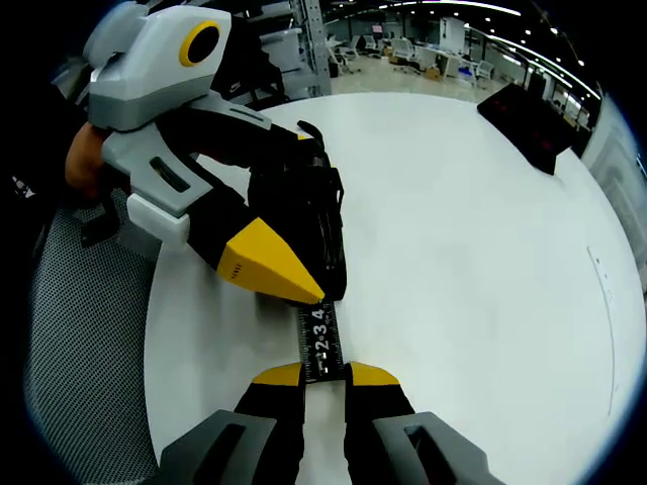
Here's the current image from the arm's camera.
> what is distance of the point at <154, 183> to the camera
0.072 m
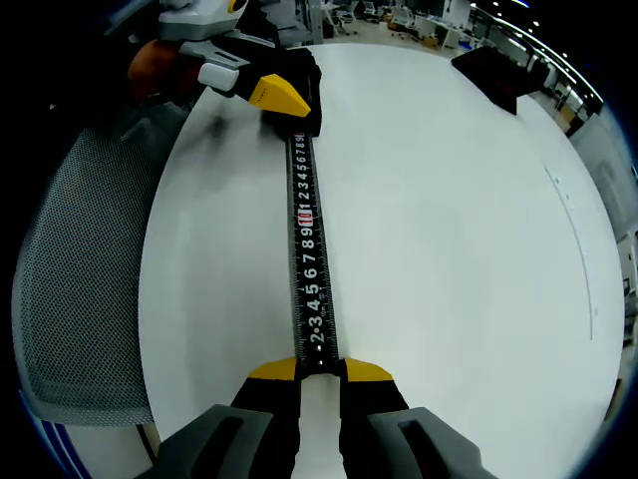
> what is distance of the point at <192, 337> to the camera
0.132 m
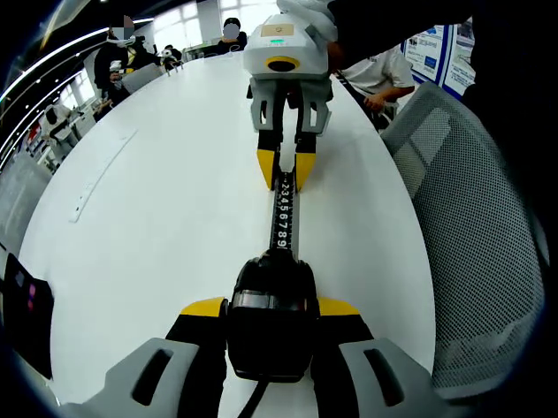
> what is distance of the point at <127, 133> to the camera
0.370 m
